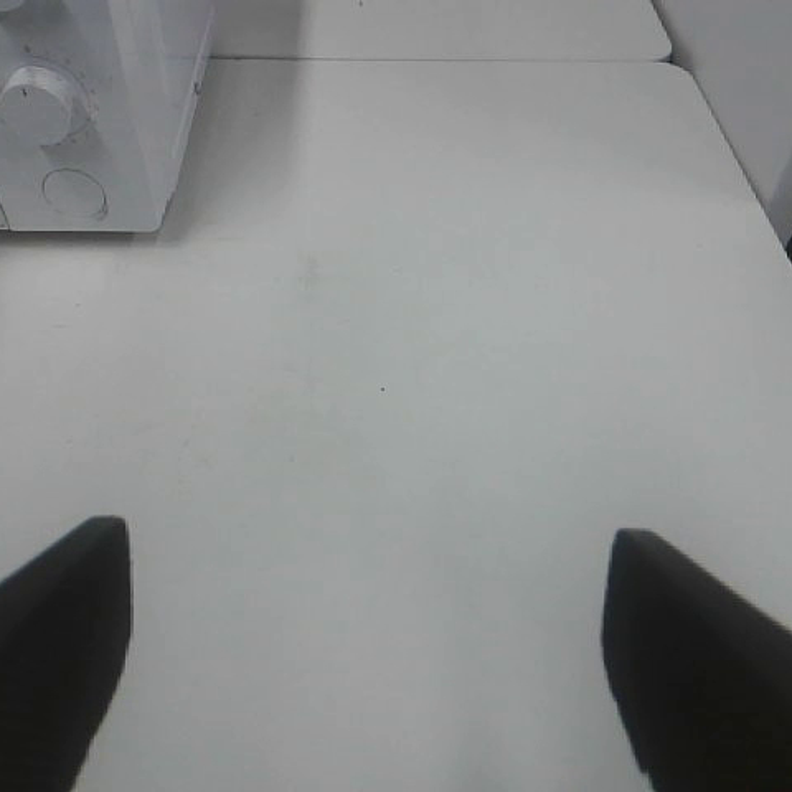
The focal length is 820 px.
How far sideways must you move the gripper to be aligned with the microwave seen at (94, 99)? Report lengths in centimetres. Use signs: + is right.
-14.2
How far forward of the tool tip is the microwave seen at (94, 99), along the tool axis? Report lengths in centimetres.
36.3
